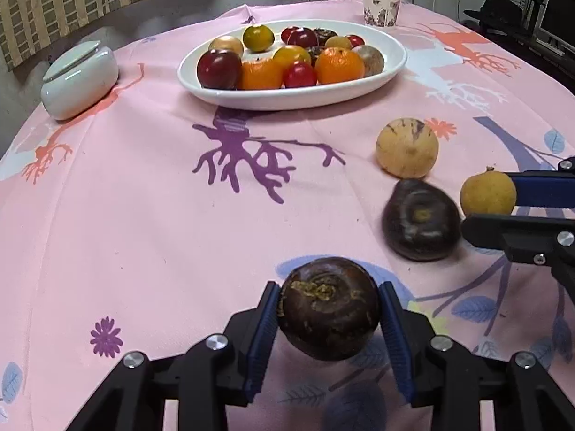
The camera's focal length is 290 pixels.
Input: Which image direction, right or left, takes a centred tool away from the white oval plate at pixel 388,57?
Output: left
Input: If a pan meant to centre the paper cup went the right way but far too far, which edge of the view would the paper cup drift toward, left or right?
Output: left
Input: Which statement about distance from the camera is true: the paper cup is nearer or the dark brown round fruit at pixel 329,308 is nearer?
Output: the dark brown round fruit is nearer
Input: Advising a photographer using on-camera flash on two matching objects: which risks being underexposed, the paper cup or the dark brown round fruit at pixel 329,308?
Output: the paper cup
Input: For a person standing where the camera is and facing the same way, which hand, right or left, is nearer to the paper cup?
Output: right
